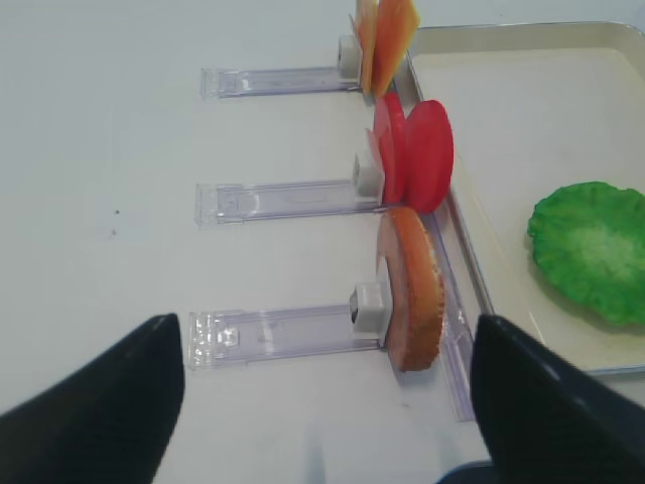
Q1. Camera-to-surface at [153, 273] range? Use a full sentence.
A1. Along the camera's viewing axis, the surface at [153, 273] is 35.7 cm out.

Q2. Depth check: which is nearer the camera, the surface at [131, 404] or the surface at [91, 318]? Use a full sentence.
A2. In the depth comparison of the surface at [131, 404] and the surface at [91, 318], the closer one is the surface at [131, 404].

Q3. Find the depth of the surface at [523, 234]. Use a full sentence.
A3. The range from the camera to the surface at [523, 234] is 38.6 cm.

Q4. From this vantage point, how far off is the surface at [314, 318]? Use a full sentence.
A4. The estimated depth of the surface at [314, 318] from the camera is 33.9 cm.

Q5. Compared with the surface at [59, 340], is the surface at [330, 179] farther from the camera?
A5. yep

